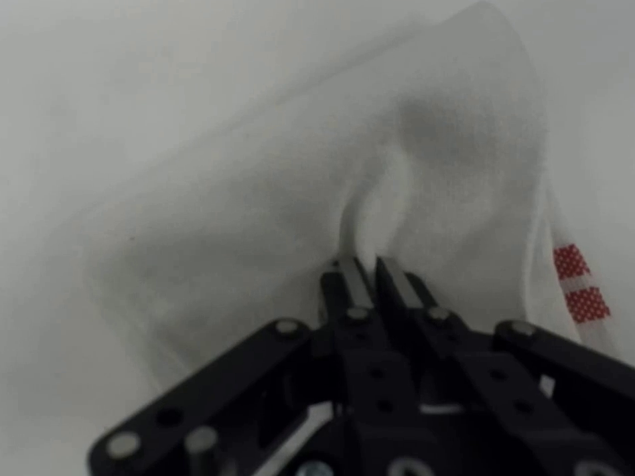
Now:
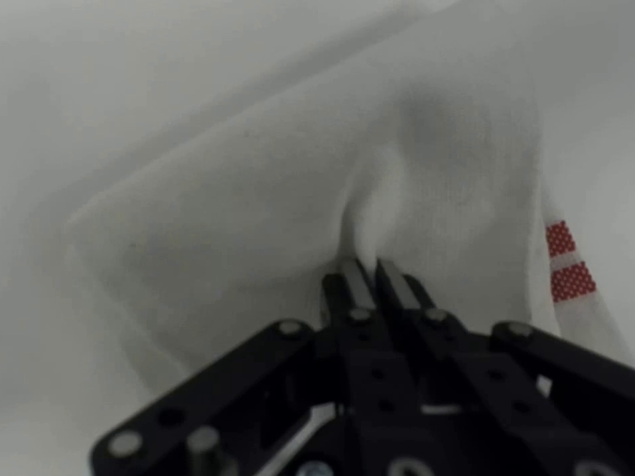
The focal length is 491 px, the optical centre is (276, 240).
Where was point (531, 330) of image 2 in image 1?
on the gripper
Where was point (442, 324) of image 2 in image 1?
on the gripper
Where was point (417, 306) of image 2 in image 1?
on the gripper
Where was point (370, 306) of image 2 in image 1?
on the gripper
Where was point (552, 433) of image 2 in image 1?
on the gripper
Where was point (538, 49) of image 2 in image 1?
out of view
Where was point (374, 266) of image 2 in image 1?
moved
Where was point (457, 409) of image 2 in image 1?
on the gripper
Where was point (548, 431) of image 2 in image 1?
on the gripper
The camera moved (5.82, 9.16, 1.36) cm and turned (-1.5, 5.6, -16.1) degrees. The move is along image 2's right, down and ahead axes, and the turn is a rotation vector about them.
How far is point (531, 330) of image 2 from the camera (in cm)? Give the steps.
In image 1: it moves with the camera, so can't triangulate
Estimated depth ~ 12.2 cm
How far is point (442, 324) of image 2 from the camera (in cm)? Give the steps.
In image 1: it moves with the camera, so can't triangulate
Estimated depth ~ 12.7 cm
